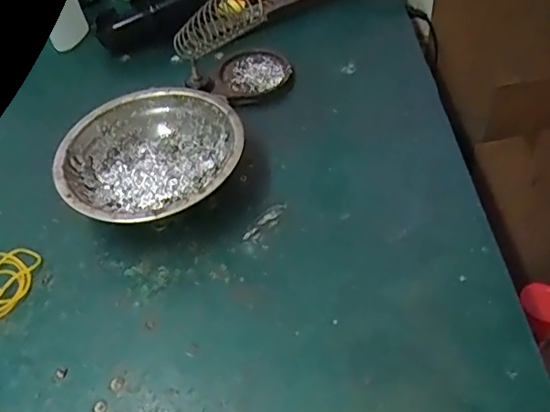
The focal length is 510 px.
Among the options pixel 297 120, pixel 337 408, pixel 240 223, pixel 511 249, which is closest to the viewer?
pixel 337 408

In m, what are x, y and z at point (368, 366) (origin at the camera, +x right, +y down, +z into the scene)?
(0.051, 0.088, 0.279)

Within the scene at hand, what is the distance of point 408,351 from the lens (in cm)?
28.3

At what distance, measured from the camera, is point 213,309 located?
12.13 inches

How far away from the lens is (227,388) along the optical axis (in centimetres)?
27.8

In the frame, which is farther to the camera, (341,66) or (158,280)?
(341,66)

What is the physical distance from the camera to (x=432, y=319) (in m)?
0.297

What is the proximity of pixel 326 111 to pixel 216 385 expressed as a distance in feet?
0.755

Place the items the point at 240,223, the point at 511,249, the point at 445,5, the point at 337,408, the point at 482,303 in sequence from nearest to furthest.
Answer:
1. the point at 337,408
2. the point at 482,303
3. the point at 240,223
4. the point at 445,5
5. the point at 511,249

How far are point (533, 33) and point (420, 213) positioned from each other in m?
0.649

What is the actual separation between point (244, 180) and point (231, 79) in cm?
11.3

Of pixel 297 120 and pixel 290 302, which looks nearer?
pixel 290 302

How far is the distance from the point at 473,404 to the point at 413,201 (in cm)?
13.5

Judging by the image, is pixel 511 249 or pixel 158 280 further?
pixel 511 249

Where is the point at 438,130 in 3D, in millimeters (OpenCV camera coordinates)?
(120, -55, 377)

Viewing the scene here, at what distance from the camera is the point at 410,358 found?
28.0cm

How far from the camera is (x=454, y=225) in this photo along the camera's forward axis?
1.098 feet

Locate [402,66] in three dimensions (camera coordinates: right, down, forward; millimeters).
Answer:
(106, -116, 426)

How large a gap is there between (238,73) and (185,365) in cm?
25.9

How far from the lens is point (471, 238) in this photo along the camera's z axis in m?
0.327

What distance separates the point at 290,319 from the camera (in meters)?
0.300

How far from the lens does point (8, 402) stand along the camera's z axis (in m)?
0.284

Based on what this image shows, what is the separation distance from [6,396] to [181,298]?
0.109 m
